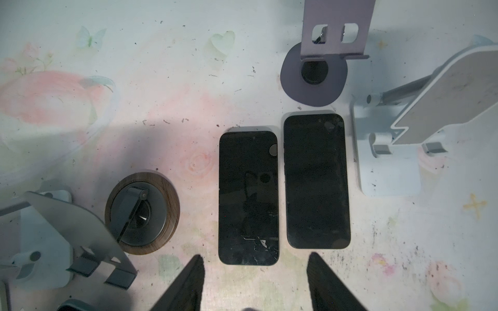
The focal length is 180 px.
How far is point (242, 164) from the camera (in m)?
0.218
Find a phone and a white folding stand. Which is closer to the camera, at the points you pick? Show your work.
Phone: pixel (248, 224), depth ≈ 20.9 cm
White folding stand: pixel (402, 118), depth ≈ 14.5 cm
Compare the depths: 14.5 < 20.9
Closer: white folding stand
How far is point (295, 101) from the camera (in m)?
0.228
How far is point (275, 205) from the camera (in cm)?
21.0
